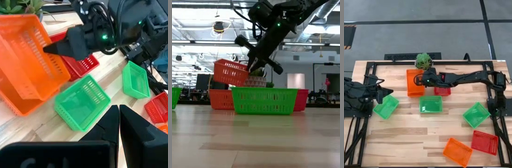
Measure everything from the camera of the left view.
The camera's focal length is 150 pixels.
> I'd like to know the distance between the orange basket seen at (24,55) and pixel (2,76). Give it in metres.
0.099 m.
> depth check: the orange basket seen at (24,55) beyond pixel (127,147)? (yes/no)
Yes.
> Pixel (2,76) or pixel (128,24), farther from camera?
Pixel (2,76).
